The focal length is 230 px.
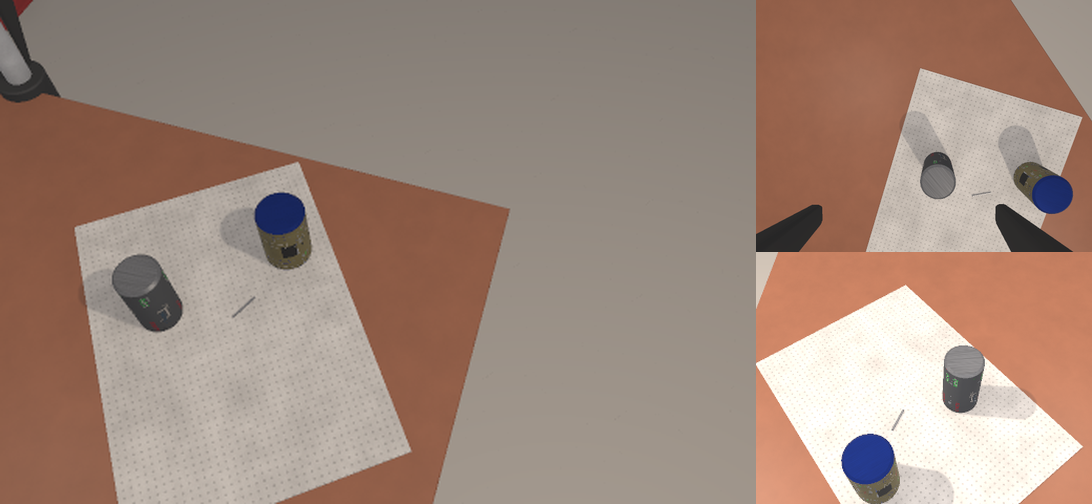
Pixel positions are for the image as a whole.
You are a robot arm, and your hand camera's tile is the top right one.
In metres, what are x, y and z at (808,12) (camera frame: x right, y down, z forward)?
(-0.266, -0.262, 0.523)

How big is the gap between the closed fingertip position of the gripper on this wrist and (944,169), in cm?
30.5

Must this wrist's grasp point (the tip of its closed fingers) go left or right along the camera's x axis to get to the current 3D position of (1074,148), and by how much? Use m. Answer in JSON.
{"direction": "right", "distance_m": 0.351}

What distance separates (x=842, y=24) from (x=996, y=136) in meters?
0.438

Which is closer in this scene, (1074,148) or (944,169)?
(944,169)

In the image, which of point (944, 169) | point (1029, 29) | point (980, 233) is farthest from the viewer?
point (980, 233)

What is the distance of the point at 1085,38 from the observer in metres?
1.158

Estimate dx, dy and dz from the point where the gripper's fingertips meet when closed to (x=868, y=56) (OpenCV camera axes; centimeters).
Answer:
(-12.0, -20.3, 41.2)

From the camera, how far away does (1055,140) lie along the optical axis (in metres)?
0.516

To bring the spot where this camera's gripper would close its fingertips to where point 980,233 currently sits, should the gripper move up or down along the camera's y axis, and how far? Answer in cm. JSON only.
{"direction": "down", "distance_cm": 21.4}

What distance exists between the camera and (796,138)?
0.550 m

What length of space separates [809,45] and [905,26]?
0.228 metres

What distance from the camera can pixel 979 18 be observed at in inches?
19.85

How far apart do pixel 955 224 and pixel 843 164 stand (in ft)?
0.998

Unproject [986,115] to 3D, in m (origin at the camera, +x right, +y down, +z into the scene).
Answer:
(0.143, -0.025, 0.520)

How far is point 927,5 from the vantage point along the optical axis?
1.665 feet

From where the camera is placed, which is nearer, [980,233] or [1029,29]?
[1029,29]

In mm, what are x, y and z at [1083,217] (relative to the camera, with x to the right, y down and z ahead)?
(371, 212, 530)

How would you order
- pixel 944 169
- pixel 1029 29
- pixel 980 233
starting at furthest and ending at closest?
pixel 980 233 > pixel 1029 29 > pixel 944 169

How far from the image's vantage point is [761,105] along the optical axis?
54.8 centimetres

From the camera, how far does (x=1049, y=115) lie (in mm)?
512

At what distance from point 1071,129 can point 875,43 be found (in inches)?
19.05

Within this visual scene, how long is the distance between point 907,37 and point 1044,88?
0.328 m

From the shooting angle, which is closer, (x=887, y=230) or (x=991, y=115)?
(x=991, y=115)

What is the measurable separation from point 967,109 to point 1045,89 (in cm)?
18.1

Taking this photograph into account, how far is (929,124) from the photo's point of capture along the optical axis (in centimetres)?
52.8

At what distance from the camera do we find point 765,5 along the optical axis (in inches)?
20.74
